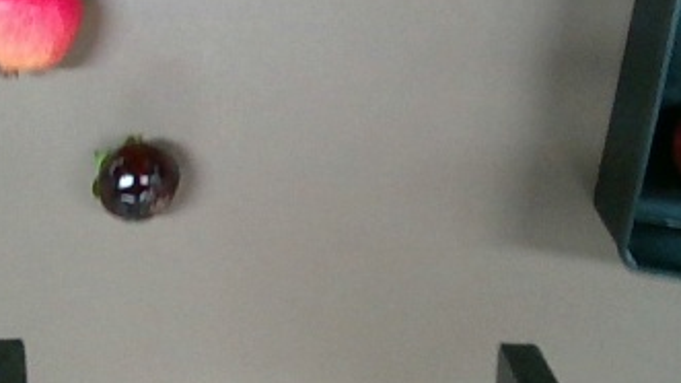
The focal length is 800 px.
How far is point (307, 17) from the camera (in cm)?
60.1
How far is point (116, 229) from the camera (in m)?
0.636
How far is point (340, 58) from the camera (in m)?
0.603
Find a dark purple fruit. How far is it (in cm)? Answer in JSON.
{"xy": [136, 178], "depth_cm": 57.9}
